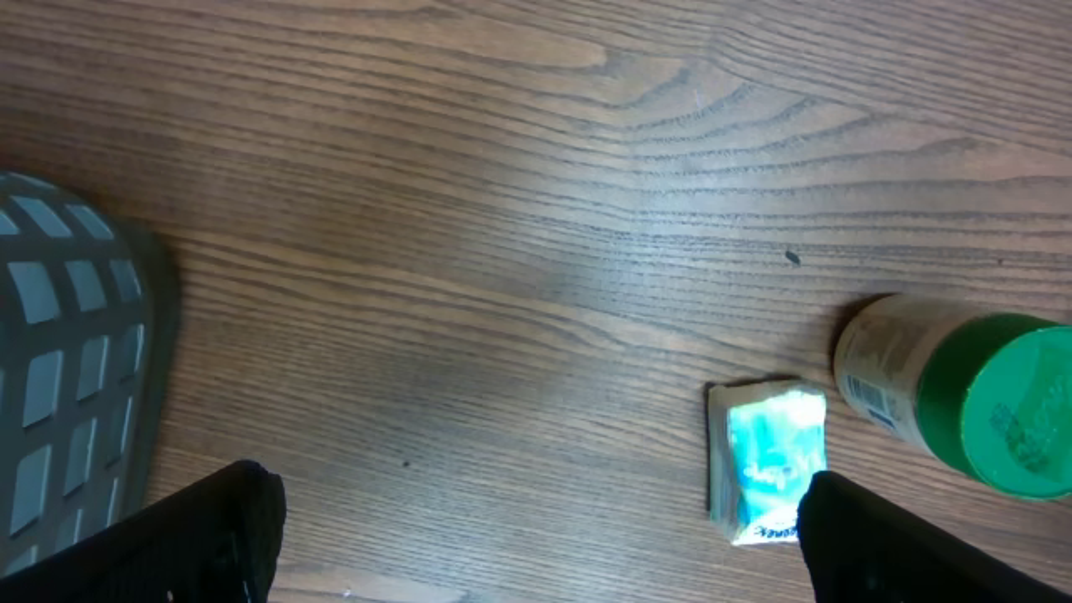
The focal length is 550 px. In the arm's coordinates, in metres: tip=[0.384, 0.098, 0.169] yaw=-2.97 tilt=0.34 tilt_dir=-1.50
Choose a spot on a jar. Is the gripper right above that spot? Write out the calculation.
Jar: pixel (950, 367)
Spot straight below the gripper: (523, 328)
Gap right in the image ≈ 0.158 m
Gap up in the image ≈ -0.002 m
Image right, in the arm's axes = (cos(yaw), sin(yaw)) = (cos(-2.97), sin(-2.97)) = (-0.985, -0.171)
Image up, in the arm's axes = (-sin(yaw), cos(yaw)) = (0.171, -0.985)
Move = gap right · image right + gap up · image up = 0.158 · (-0.985, -0.171) + (-0.002) · (0.171, -0.985) = (-0.156, -0.025) m
Target = tip + move = (0.384, 0.098) + (-0.156, -0.025) = (0.228, 0.073) m
Length of the move = √((-0.156)² + (-0.025)²) = 0.158 m
Lined up (within 0.02 m)? 0.158 ≥ 0.02, so no
